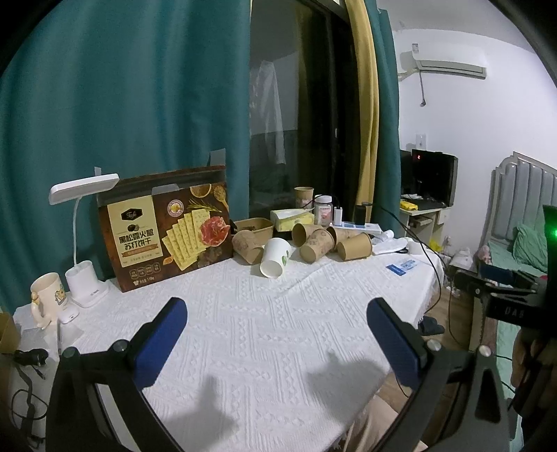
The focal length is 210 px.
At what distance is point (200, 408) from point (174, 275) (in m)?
0.368

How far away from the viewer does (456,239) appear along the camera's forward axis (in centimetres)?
160.7

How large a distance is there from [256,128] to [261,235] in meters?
0.895

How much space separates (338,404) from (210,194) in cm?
51.1

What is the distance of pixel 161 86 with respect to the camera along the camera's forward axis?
42.7cm

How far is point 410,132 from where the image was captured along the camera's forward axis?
169.9cm

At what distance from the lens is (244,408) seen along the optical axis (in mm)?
206

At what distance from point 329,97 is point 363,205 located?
83.4cm

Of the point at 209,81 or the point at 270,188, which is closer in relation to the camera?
the point at 209,81

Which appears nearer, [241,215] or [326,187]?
[241,215]

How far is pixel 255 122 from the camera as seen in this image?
1208 millimetres

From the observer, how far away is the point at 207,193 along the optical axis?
50.9 cm

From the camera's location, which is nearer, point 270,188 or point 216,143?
point 216,143

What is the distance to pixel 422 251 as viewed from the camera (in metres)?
0.571

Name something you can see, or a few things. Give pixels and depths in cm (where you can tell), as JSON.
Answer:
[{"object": "brown cracker box", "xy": [167, 236], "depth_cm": 46.8}, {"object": "white tablecloth", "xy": [265, 330], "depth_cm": 34.6}, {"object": "white desk lamp", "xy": [83, 280]}, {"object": "mug", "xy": [47, 296]}, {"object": "white paper cup", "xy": [275, 257], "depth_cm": 49.3}]

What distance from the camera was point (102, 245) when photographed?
0.460m

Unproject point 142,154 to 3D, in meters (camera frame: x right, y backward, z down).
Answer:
(-0.361, -0.467, -0.223)

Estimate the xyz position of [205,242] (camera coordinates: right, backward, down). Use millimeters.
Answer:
(-186, -541, 14)
